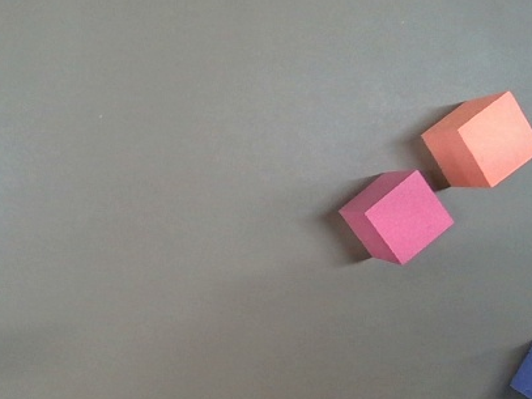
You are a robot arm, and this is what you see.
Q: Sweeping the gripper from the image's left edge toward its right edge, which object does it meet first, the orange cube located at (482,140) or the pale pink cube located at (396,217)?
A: The pale pink cube.
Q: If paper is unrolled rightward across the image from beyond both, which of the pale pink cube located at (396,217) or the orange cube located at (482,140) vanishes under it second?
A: The orange cube.
